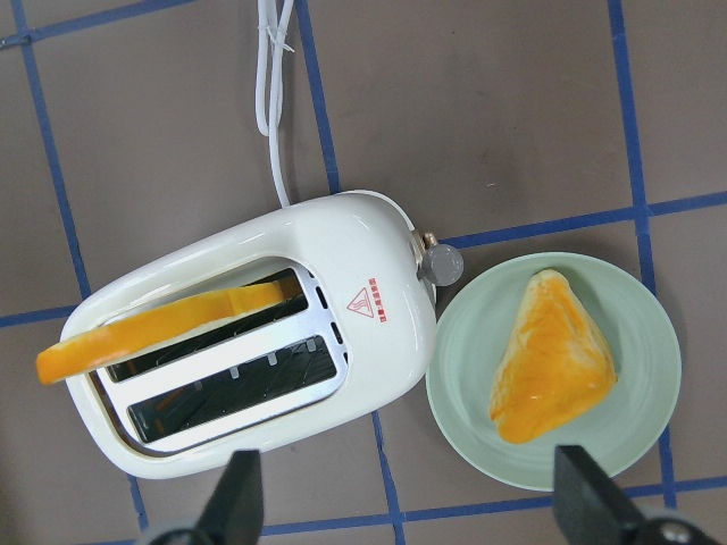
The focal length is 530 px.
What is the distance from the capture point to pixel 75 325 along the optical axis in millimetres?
310

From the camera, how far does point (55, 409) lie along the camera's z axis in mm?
508

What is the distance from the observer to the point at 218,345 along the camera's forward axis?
0.31 m

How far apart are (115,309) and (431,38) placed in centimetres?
30.5

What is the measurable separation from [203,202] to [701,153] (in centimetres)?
40.3

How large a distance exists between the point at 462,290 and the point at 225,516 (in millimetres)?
325

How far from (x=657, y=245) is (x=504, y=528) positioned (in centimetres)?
27.7

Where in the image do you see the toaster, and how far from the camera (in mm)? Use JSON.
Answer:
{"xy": [251, 342], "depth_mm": 303}

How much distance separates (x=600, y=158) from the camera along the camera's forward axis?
1.361ft

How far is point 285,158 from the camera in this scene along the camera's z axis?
442mm

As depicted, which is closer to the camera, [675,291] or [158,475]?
[158,475]

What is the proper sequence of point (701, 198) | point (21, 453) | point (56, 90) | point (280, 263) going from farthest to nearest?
point (21, 453) > point (56, 90) > point (701, 198) > point (280, 263)

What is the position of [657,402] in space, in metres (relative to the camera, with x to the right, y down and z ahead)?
(0.233, 0.104, 0.422)

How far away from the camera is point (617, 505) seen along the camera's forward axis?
0.368 feet

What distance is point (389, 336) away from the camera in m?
0.29

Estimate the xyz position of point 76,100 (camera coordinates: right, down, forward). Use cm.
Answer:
(-25.0, -14.9, 45.4)

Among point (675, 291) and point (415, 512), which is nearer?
point (675, 291)

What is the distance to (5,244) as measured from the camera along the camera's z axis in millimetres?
484
